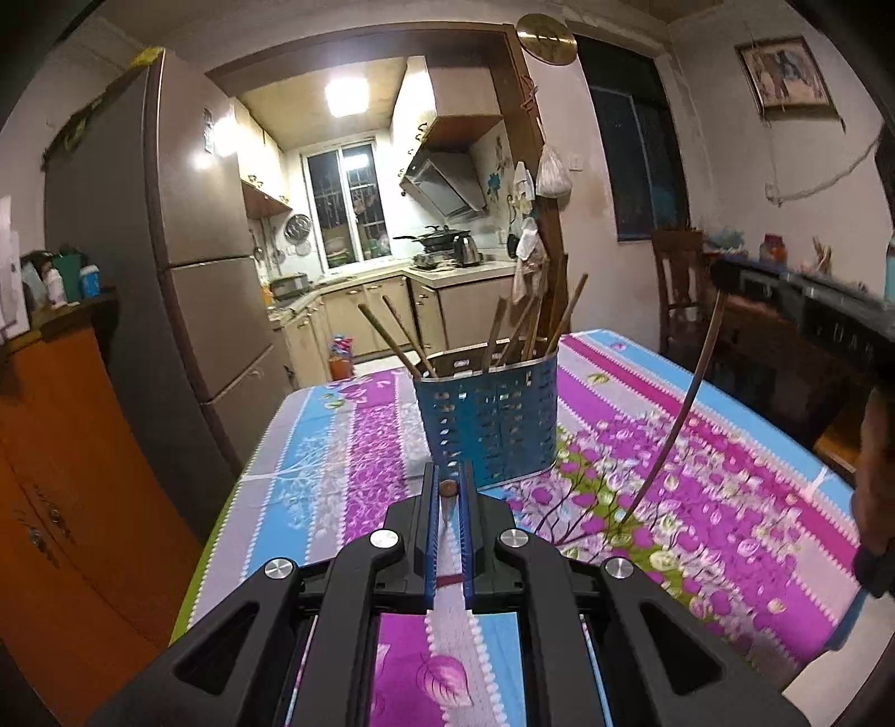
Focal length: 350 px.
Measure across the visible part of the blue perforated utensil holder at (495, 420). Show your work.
Physical size ≈ 15.4 cm
Edge pixels: (480, 345), (508, 479)
Size in pixels = sqrt((508 - 480)^2 + (479 - 345)^2) = 137 px
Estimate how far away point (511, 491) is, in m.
0.360
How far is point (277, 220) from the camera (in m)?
2.884
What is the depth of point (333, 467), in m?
0.454
